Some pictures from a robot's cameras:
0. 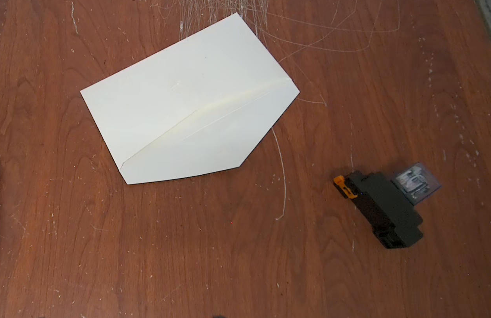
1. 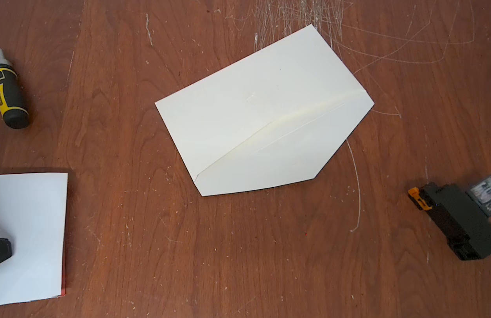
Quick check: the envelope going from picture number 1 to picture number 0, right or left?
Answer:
Left.
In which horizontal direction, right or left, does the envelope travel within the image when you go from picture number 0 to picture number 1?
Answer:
Right.
